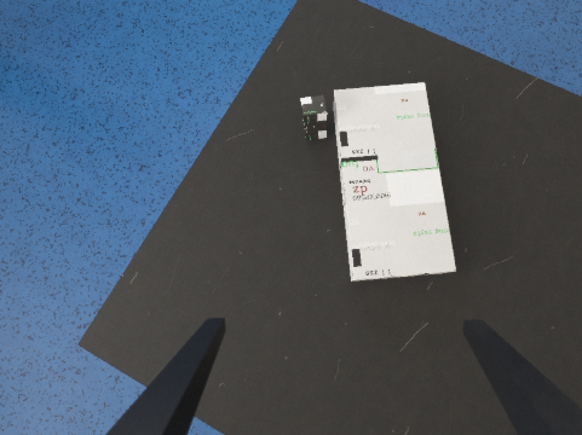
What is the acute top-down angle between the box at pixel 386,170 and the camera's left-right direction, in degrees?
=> 86
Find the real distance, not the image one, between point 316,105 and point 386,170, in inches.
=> 4.6
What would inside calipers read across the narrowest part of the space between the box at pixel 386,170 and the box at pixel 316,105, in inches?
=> 0.5
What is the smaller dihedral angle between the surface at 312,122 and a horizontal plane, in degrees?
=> 90
